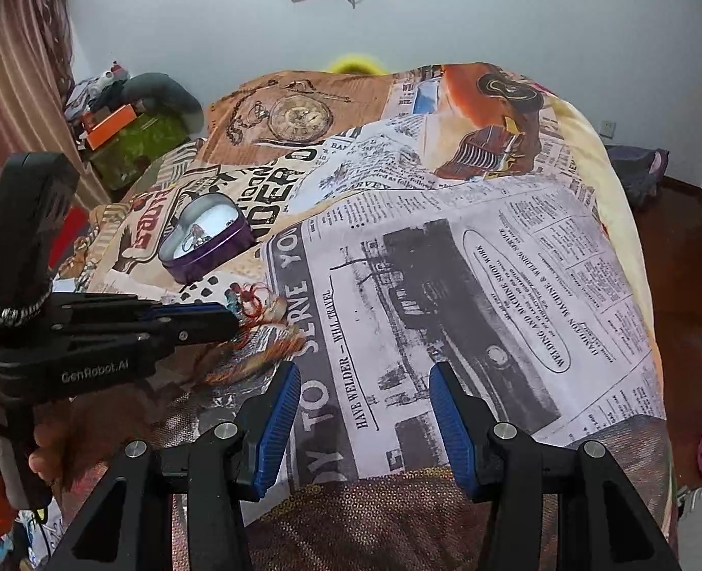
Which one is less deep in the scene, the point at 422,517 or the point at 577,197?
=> The point at 422,517, by the look of it.
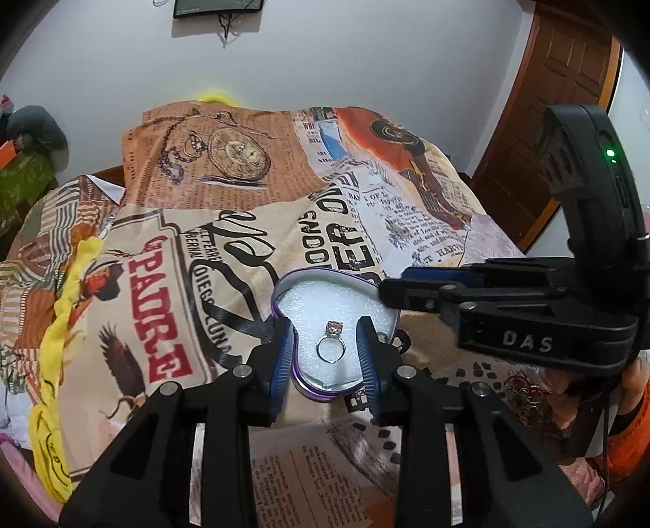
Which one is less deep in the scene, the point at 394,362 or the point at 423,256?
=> The point at 394,362, by the look of it.
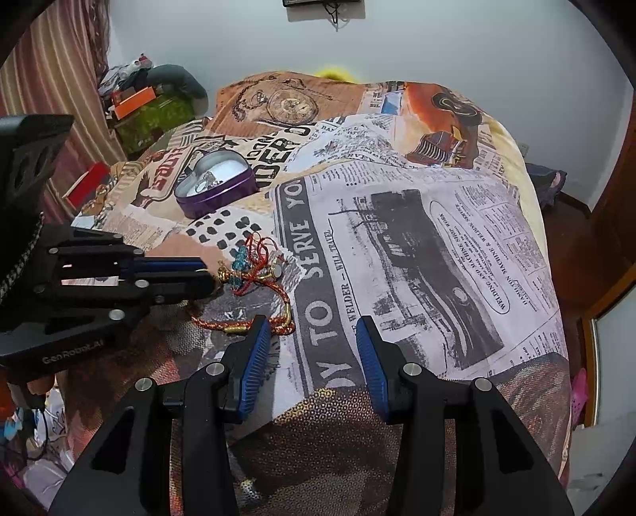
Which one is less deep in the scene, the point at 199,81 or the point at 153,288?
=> The point at 153,288, by the look of it.
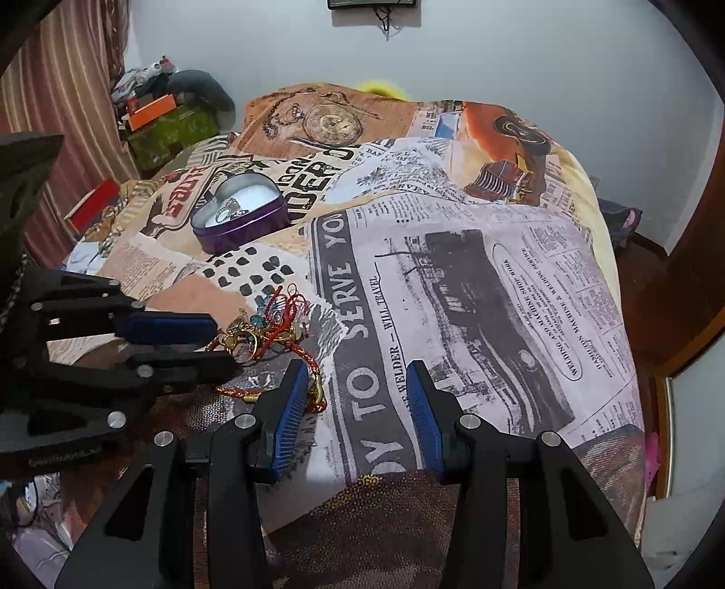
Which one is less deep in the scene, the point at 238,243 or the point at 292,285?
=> The point at 292,285, by the look of it.
